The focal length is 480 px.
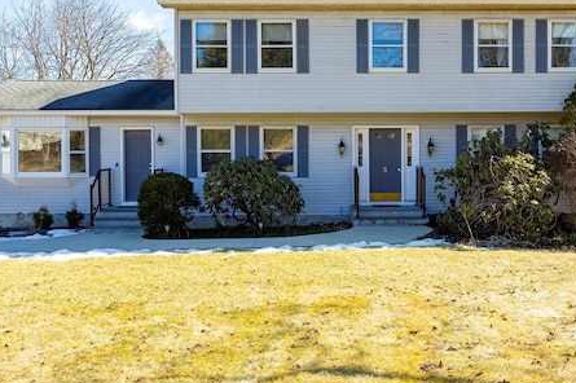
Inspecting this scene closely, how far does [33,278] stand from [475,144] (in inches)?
352

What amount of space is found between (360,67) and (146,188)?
5.92 m

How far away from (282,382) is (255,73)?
930 centimetres

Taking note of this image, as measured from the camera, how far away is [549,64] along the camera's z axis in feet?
38.6

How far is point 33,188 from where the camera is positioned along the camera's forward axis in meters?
13.1

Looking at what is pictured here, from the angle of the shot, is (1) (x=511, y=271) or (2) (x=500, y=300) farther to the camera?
(1) (x=511, y=271)

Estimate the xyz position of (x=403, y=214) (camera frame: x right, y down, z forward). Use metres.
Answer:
(2.87, 0.55, 11.88)

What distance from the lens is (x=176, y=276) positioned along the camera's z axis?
24.3 feet

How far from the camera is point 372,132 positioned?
12816 millimetres

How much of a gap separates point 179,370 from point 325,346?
1337 millimetres

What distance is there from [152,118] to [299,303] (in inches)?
340

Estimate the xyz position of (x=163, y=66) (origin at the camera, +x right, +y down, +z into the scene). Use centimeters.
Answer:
(-771, -780, 2975)

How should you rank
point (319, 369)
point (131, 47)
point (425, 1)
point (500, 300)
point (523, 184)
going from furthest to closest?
point (131, 47), point (425, 1), point (523, 184), point (500, 300), point (319, 369)

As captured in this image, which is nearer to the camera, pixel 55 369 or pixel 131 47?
pixel 55 369

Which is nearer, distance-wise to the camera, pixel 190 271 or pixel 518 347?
pixel 518 347

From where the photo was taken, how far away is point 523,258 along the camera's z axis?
835cm

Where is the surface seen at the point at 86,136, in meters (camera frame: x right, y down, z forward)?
(-5.42, -1.50, 13.02)

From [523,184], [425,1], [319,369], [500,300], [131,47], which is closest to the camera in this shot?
[319,369]

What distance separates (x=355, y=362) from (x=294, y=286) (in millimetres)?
2583

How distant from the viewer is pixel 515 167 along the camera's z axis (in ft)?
31.5

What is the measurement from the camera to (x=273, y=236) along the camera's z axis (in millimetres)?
11355

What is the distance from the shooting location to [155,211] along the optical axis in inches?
432

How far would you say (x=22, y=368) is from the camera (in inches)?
171
